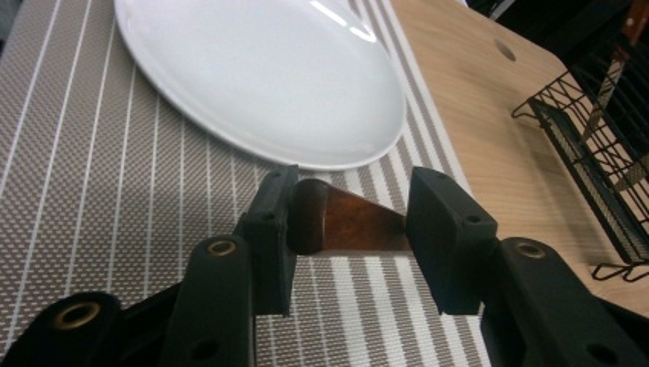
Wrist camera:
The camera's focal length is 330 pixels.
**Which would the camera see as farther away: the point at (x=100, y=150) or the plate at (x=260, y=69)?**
The farther one is the plate at (x=260, y=69).

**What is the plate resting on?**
A striped placemat.

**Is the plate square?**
No, it's rounded.

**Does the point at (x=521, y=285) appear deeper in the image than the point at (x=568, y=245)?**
no

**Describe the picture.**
A black gripper holds a brown wooden object over a striped placemat with a white plate, near a black wire rack on a wooden table.

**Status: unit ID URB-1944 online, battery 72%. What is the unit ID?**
URB-1944

